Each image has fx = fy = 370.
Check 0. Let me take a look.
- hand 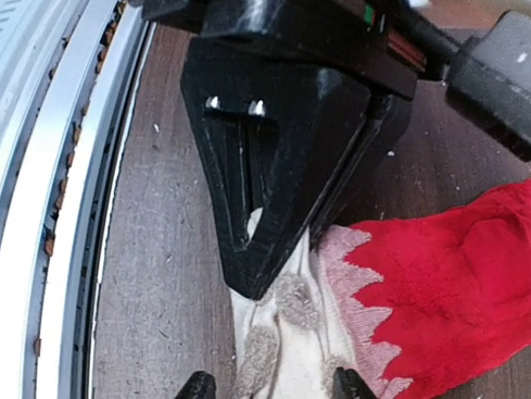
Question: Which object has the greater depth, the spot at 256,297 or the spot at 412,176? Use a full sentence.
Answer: Of the two, the spot at 256,297 and the spot at 412,176, the farther is the spot at 412,176.

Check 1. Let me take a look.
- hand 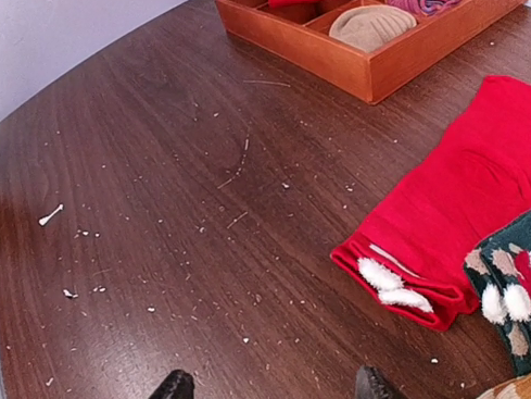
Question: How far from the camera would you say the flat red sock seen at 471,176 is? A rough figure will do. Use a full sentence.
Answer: In this image, the depth of the flat red sock seen at 471,176 is roughly 219 millimetres.

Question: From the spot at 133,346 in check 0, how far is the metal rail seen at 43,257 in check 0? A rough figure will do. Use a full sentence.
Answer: The straight-line distance between the spot at 133,346 in check 0 and the metal rail seen at 43,257 in check 0 is 55 millimetres.

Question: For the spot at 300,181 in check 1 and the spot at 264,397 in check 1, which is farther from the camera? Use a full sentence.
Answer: Ranking the spot at 300,181 in check 1 and the spot at 264,397 in check 1 by depth, the farther comes out as the spot at 300,181 in check 1.

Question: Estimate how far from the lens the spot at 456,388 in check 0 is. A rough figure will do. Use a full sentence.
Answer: The spot at 456,388 in check 0 has a depth from the camera of 125 millimetres.

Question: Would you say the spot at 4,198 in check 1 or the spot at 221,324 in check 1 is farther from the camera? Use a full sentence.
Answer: Of the pair the spot at 4,198 in check 1 and the spot at 221,324 in check 1, the one farther out is the spot at 4,198 in check 1.

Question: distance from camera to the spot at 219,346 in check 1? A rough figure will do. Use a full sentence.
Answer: The image puts the spot at 219,346 in check 1 at a depth of 210 millimetres.

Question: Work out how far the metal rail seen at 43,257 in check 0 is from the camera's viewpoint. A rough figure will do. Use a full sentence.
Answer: The range from the camera to the metal rail seen at 43,257 in check 0 is 138 millimetres.

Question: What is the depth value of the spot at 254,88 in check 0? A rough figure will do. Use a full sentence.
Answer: The spot at 254,88 in check 0 sits 98 millimetres from the camera.

